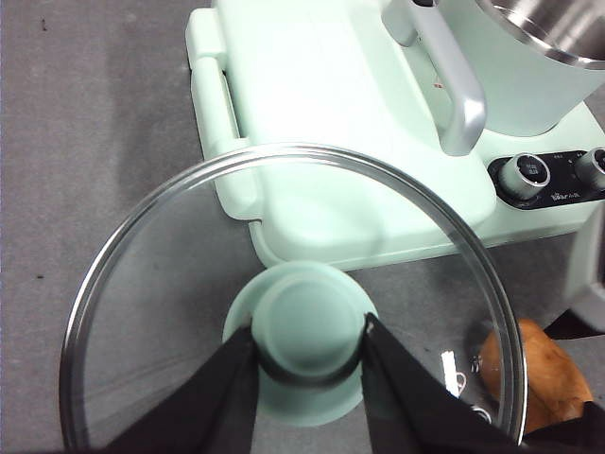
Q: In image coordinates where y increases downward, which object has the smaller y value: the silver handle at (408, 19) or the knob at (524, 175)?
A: The silver handle
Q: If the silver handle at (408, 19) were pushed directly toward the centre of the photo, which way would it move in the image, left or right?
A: Left
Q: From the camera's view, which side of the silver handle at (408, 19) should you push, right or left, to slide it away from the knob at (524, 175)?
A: Right
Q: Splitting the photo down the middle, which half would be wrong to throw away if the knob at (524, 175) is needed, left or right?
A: Right
